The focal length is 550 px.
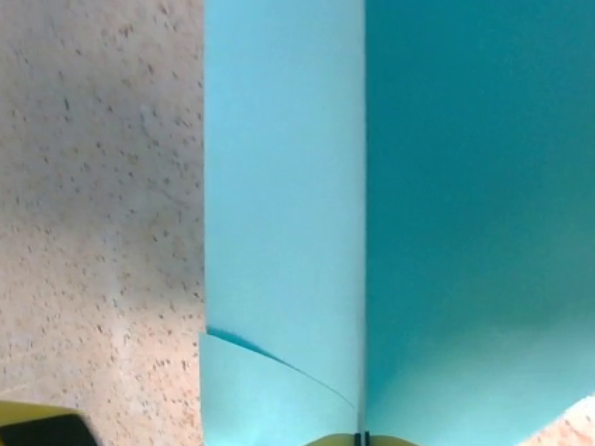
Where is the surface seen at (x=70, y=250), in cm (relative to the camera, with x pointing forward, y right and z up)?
(28.2, -11.0, -1.4)

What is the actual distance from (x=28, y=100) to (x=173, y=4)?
0.134 meters

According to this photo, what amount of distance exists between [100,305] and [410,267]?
0.213m

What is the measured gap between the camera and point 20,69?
285 mm

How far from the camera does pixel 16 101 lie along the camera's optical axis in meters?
0.296

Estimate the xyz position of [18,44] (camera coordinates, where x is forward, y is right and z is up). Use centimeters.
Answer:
(28.0, -13.1, 8.4)

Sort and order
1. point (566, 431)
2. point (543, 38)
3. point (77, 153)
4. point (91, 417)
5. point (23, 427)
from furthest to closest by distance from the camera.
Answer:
point (91, 417)
point (77, 153)
point (23, 427)
point (566, 431)
point (543, 38)

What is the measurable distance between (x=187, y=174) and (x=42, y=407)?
8.5 centimetres

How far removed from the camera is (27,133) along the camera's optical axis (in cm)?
29.4

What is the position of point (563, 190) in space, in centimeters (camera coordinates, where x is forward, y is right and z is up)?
(9.3, 4.7, 0.6)

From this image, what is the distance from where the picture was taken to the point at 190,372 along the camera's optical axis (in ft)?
0.724

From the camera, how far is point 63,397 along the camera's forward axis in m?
0.334

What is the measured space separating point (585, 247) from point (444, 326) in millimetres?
30

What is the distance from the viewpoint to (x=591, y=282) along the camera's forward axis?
0.097 metres

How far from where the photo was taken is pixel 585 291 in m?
0.097

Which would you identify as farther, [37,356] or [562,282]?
[37,356]

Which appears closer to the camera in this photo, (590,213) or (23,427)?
(590,213)

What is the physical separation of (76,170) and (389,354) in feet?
0.682

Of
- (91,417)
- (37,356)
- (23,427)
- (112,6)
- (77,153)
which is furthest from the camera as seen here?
(37,356)

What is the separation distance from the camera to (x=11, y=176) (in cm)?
32.2

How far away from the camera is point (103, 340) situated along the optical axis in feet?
0.905

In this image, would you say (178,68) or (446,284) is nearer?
(446,284)

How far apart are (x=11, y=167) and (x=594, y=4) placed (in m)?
0.309
